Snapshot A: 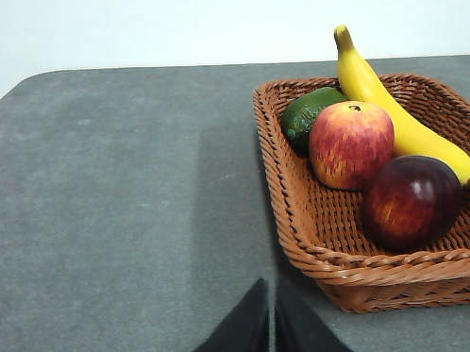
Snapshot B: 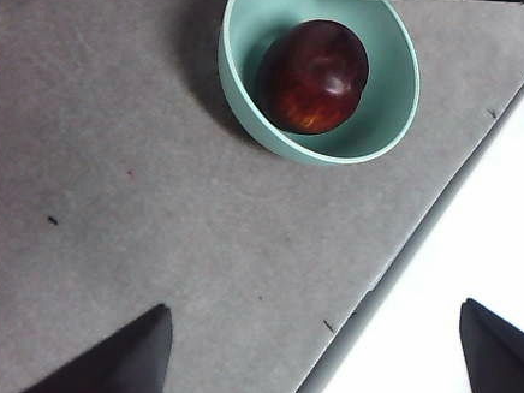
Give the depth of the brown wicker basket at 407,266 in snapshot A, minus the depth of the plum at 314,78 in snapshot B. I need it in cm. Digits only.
-7.4
